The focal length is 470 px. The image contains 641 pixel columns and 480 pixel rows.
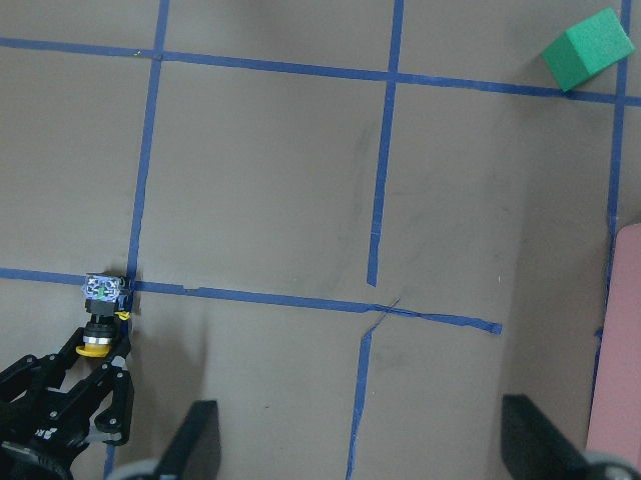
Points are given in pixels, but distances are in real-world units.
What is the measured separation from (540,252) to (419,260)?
122 mm

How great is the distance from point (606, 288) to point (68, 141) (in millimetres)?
564

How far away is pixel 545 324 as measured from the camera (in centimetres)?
46.7

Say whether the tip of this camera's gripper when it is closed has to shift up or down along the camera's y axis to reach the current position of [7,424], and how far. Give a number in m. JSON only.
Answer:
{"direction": "down", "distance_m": 0.074}

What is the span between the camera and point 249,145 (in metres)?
0.47

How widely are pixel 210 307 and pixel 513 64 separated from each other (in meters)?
0.39

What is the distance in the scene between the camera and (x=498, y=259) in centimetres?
46.9

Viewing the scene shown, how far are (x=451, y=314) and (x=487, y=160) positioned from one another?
160mm

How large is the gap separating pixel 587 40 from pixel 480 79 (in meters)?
0.10

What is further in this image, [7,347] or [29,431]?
[7,347]

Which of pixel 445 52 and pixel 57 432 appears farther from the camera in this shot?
pixel 445 52

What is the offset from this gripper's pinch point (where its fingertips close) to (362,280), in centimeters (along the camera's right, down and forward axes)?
(2.8, -1.7, 30.9)

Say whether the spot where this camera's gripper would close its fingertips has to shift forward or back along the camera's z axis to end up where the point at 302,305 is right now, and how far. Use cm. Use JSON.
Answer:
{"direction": "forward", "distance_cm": 30.9}

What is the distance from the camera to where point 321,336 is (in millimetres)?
469

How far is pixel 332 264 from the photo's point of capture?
470 millimetres

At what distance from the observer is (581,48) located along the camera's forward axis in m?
0.42

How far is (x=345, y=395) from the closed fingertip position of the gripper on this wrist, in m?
0.32

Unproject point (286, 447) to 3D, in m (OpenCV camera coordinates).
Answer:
(-0.036, 0.208, 0.467)

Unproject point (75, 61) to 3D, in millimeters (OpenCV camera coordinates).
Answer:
(-252, -183, 474)

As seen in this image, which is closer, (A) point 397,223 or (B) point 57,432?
(B) point 57,432

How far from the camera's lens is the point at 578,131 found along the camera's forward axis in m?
0.47

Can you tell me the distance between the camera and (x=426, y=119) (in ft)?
1.55

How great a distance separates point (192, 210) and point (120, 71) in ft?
0.53

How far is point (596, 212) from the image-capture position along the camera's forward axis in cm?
47.0

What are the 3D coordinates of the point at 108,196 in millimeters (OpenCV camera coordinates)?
(-217, -44, 472)
